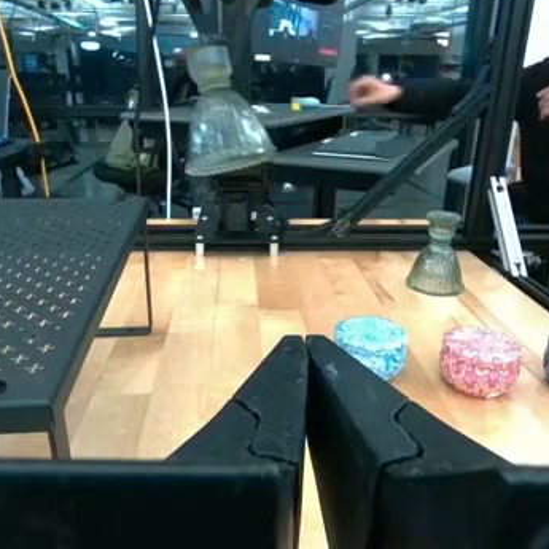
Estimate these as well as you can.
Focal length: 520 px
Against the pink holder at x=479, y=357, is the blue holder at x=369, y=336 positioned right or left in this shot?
left
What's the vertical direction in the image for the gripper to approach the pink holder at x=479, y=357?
down
